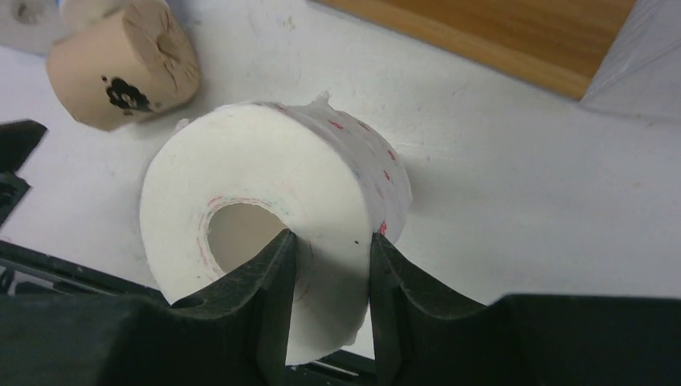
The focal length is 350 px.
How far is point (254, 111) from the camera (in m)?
0.129
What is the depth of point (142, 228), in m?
0.153
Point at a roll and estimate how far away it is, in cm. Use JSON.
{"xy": [124, 74], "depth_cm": 34.2}
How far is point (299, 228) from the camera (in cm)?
13.3
